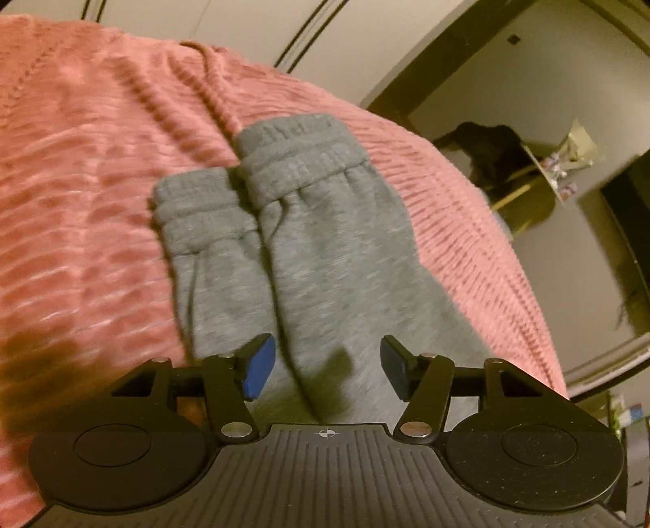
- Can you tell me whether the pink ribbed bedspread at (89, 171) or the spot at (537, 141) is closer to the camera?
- the pink ribbed bedspread at (89, 171)
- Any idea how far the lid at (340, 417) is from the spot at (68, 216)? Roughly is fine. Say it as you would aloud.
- not in view
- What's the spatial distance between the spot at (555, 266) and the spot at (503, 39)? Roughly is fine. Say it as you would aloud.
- one hundred ninety-six centimetres
